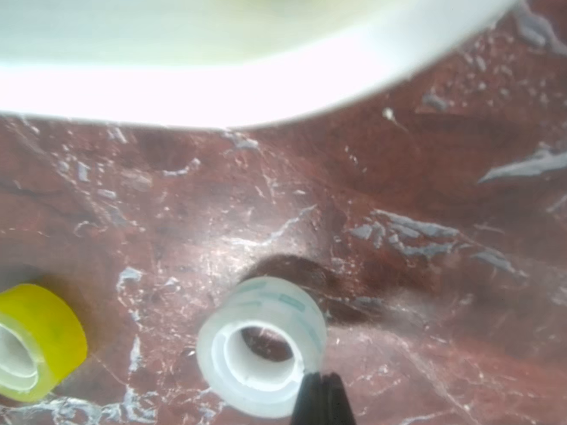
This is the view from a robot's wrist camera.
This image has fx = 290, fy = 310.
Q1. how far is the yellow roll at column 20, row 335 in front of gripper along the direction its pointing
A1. 0.03 metres or so.

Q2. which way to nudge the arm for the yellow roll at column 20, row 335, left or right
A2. I'd say left.

